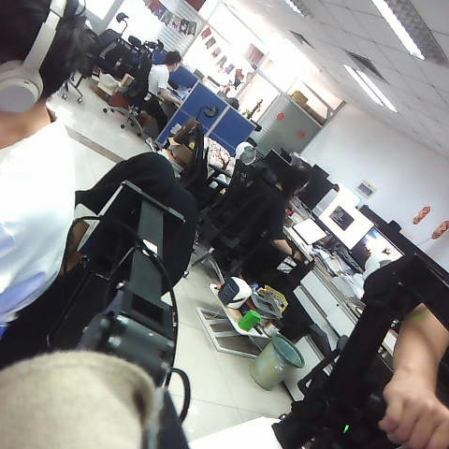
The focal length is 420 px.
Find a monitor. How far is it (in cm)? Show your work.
Position in the image: (310, 233)
Endpoints: (301, 222), (317, 239)
Apparent size = √((317 − 301)² + (239 − 222)²) = 23 px
True size ≈ 23.0 cm
Depth = focal length × true size ÷ apparent size = 420 × 23.0 ÷ 23 = 420.0 cm
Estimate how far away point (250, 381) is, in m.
2.879
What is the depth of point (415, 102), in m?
5.768
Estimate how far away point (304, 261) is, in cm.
359.1
